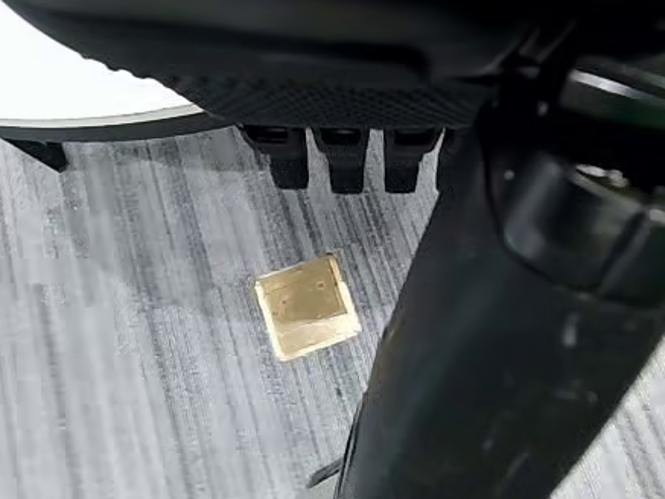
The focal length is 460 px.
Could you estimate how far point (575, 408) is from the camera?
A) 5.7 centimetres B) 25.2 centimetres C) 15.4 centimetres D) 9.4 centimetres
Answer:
A
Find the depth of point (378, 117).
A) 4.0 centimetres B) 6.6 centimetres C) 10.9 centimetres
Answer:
B
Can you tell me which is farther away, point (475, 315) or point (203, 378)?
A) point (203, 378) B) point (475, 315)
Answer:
A
